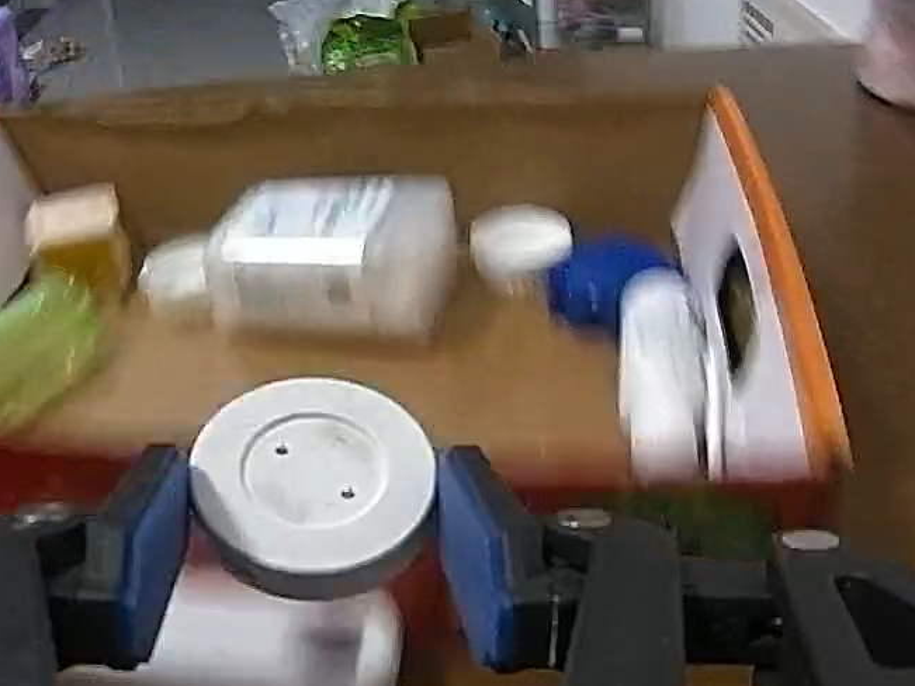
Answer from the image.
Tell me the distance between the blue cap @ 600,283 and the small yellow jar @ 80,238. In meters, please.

0.211 m

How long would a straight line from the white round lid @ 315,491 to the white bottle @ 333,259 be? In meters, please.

0.231 m

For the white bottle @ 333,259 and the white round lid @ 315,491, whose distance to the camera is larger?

The white bottle

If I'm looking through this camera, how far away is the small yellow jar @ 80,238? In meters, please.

0.431 m

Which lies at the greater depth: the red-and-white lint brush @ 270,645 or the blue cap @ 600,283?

The blue cap

